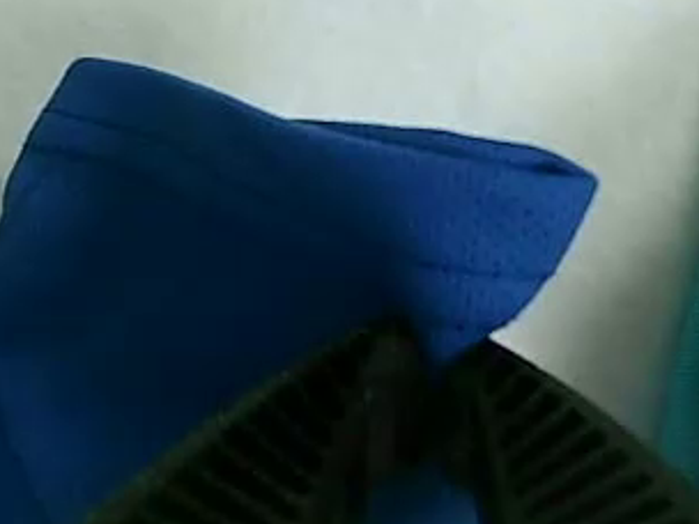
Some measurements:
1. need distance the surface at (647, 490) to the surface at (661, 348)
The surface at (647, 490) and the surface at (661, 348) are 4.5 in apart.
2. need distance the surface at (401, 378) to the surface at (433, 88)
The surface at (401, 378) and the surface at (433, 88) are 3.9 in apart.
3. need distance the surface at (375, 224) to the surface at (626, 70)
The surface at (375, 224) and the surface at (626, 70) are 4.1 in apart.
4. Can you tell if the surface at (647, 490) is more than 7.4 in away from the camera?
No.
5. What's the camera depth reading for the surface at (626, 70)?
The distance from the camera to the surface at (626, 70) is 8.4 in.
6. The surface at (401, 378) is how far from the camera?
Looking through the camera, the surface at (401, 378) is about 5.1 in away.
